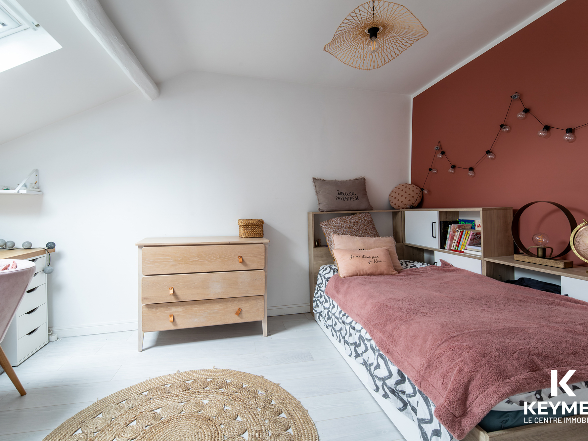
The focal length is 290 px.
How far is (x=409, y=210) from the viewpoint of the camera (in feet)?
9.68

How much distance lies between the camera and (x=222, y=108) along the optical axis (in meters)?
2.71

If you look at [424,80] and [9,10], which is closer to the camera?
[9,10]

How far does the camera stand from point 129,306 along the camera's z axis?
2.52 m

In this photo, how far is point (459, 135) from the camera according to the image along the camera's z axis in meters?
2.64

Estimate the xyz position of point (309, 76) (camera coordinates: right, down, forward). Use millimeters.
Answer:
(149, -1361, 2769)

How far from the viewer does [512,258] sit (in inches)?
81.7

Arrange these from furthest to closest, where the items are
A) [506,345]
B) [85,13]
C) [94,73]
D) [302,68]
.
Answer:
[302,68] > [94,73] > [85,13] > [506,345]

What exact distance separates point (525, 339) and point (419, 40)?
205 cm

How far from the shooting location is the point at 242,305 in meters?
2.32

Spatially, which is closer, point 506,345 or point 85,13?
point 506,345

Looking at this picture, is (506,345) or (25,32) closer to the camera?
(506,345)

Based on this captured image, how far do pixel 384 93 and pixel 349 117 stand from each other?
0.50m

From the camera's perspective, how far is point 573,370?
0.95 m

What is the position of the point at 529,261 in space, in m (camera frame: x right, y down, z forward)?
(1.53, 0.27, 1.90)

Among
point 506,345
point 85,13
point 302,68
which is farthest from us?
point 302,68

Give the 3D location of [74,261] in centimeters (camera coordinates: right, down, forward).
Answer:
(-181, 34, 242)

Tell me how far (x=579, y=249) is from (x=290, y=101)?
8.00 feet

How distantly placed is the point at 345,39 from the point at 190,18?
40.0 inches

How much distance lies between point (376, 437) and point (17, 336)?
7.47 ft

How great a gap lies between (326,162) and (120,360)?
238 cm

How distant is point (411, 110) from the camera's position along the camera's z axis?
325 centimetres

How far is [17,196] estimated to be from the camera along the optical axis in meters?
2.29
